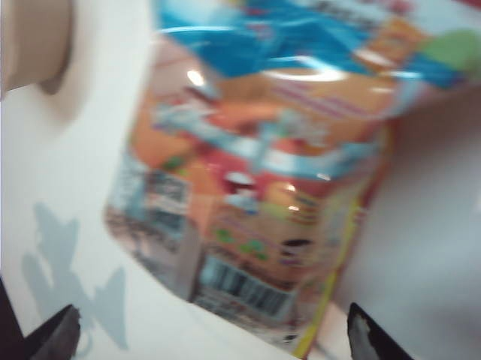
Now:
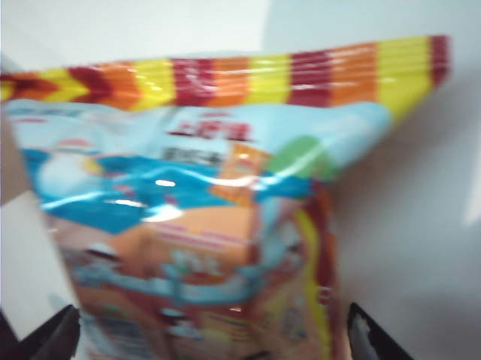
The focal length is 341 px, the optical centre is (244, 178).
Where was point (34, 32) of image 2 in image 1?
out of view
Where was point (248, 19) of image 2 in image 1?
out of view
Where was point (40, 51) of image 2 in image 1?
out of view
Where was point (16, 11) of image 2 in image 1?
out of view
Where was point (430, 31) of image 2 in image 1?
out of view
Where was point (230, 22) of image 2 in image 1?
out of view
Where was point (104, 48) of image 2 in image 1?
out of view
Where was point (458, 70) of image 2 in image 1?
out of view
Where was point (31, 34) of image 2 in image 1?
out of view
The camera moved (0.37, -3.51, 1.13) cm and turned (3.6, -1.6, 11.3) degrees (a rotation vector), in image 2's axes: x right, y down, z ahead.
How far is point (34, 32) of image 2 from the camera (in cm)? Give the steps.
In image 1: out of view, so can't triangulate
Estimated depth ≈ 22.2 cm
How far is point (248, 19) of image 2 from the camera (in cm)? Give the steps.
In image 1: out of view, so can't triangulate
Estimated depth ≈ 13.1 cm
